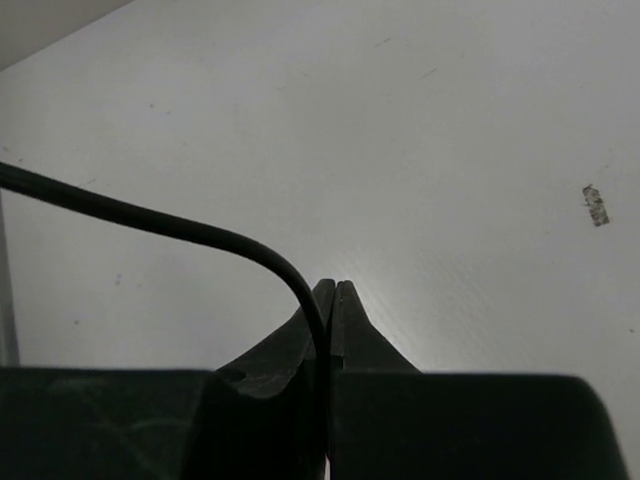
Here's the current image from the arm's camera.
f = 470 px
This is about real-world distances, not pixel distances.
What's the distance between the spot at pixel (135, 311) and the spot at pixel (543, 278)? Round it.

Estimated: 11 in.

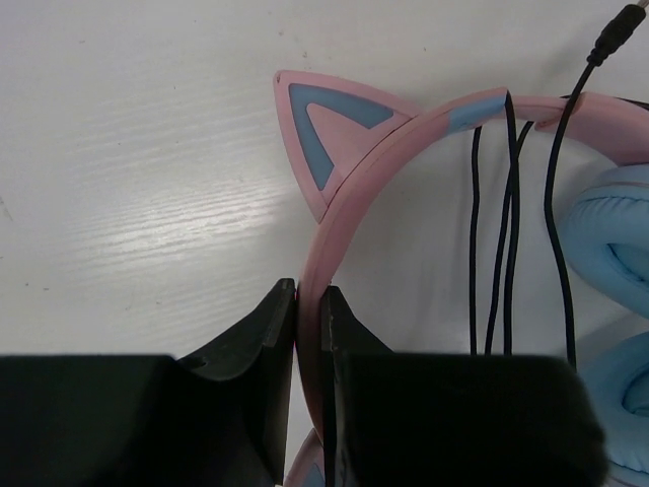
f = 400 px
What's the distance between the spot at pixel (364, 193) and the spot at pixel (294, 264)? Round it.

Estimated: 3 in.

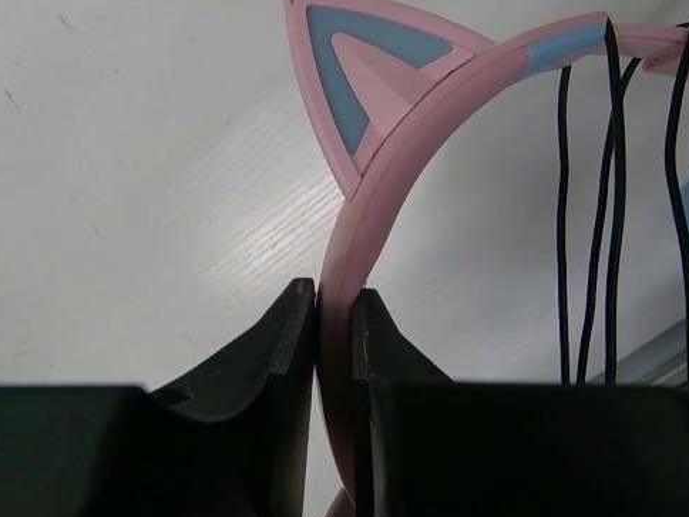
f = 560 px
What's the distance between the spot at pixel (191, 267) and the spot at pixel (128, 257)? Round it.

Estimated: 2 in.

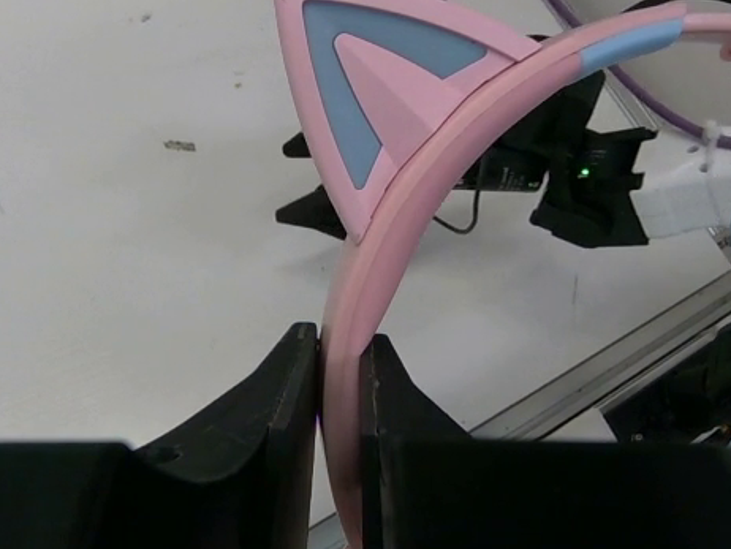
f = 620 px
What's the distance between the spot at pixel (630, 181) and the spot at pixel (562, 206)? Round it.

Estimated: 2 in.

